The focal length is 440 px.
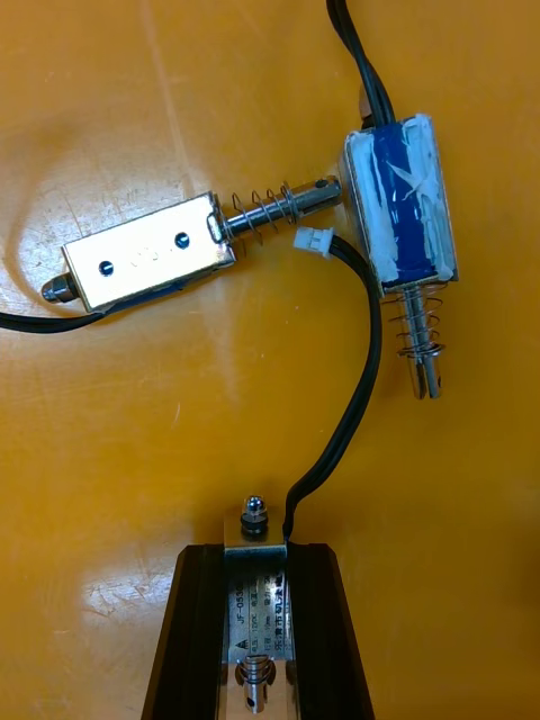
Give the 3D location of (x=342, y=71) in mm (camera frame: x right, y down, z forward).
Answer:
(16, -55, 86)

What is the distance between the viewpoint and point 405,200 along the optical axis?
0.255 feet

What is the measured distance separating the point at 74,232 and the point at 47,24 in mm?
40

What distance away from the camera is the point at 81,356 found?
3.93 inches

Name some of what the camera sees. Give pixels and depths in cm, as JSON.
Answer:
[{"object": "yellow bin", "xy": [111, 428], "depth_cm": 10.3}]

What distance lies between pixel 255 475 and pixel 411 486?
36 millimetres

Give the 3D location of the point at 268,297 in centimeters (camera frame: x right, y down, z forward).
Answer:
(0.2, -1.1, 9.6)

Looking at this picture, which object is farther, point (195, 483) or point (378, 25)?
point (195, 483)

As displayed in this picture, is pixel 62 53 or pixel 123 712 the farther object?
pixel 123 712

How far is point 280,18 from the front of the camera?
0.085m

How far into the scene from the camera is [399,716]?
11.6 centimetres

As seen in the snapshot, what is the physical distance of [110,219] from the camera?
93mm

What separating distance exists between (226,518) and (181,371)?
36 mm

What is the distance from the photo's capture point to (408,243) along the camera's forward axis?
7.9 cm

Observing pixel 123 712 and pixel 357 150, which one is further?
pixel 123 712

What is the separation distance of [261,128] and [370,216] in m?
0.030

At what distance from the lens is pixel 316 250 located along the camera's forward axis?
9.0cm

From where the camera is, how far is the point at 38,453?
0.345ft
